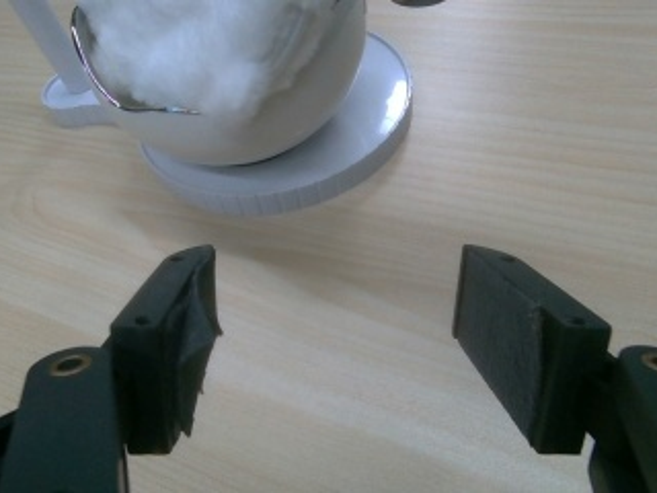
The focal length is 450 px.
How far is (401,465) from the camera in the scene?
160 millimetres

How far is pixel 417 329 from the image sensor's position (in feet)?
0.62

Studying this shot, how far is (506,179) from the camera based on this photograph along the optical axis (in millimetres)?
230

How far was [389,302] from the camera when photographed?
0.20 meters

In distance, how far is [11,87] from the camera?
0.34m

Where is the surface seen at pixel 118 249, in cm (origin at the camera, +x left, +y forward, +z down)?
(11.2, 22.9, 0.2)

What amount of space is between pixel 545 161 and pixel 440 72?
0.09 meters

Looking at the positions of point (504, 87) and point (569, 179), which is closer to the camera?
point (569, 179)

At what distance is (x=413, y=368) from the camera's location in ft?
0.59

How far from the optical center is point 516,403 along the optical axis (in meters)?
0.08

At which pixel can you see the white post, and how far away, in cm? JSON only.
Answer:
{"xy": [48, 42], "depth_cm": 26.8}

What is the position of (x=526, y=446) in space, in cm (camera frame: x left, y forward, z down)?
(-6.8, 16.0, 7.0)

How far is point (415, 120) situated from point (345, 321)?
133 mm

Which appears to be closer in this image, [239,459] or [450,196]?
[239,459]

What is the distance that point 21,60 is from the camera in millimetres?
360

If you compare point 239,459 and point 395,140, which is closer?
point 239,459

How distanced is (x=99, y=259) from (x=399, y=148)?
173mm

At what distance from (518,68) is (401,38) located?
0.08 meters
